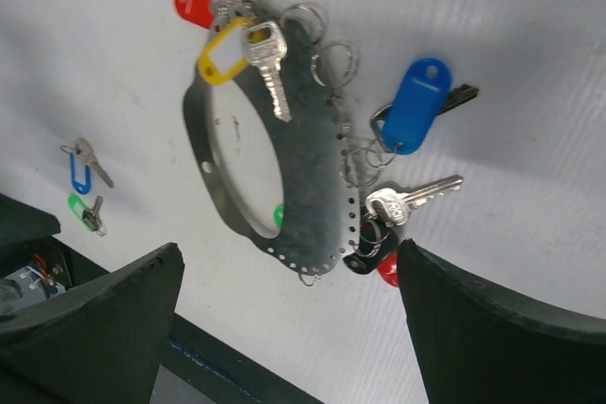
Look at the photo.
If the image were wrongly displayed as its mirror image, which way would one look from the blue-tagged key at (423, 90) to find the yellow tag at (223, 63), left or right?
=> right
Which word wrongly describes where the blue-tagged key at (423, 90) is relative to the yellow tag at (223, 63), right or left?
=> left
